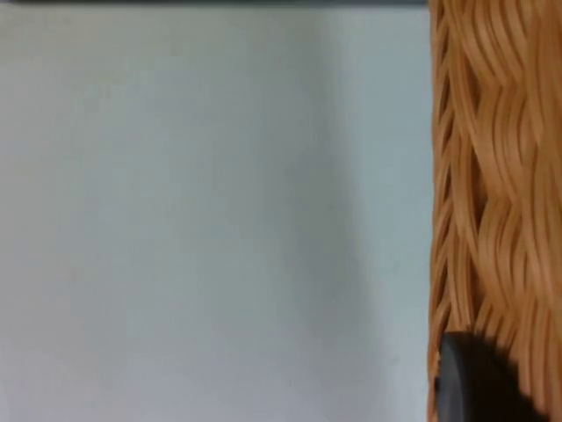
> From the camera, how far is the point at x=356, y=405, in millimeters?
334 mm.
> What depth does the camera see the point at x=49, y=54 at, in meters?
0.287 m.
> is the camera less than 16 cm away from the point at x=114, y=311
Nope.
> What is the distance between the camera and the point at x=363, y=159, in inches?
14.5 in.
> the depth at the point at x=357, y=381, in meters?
0.337 m.
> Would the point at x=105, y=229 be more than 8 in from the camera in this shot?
Yep.
